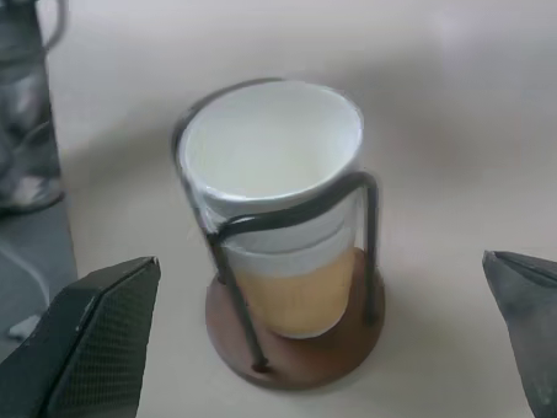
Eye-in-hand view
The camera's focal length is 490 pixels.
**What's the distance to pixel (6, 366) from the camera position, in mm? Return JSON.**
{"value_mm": 62}

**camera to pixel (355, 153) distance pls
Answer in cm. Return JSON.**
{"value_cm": 18.7}

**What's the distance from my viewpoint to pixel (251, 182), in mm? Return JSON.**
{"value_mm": 196}

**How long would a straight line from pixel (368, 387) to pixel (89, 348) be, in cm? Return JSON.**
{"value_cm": 20.7}

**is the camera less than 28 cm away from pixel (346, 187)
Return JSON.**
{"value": true}

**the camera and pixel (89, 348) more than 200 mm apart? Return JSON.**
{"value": false}

